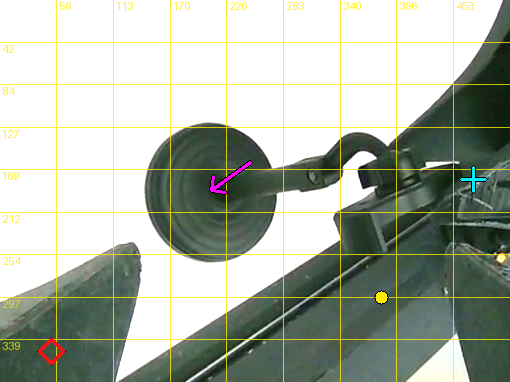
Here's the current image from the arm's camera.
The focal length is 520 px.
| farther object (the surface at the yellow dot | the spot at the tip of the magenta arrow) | The surface at the yellow dot |
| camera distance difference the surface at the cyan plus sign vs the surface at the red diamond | 135 mm |
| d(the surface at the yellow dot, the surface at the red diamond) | 448 mm |
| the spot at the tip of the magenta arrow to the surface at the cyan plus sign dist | 218 mm |
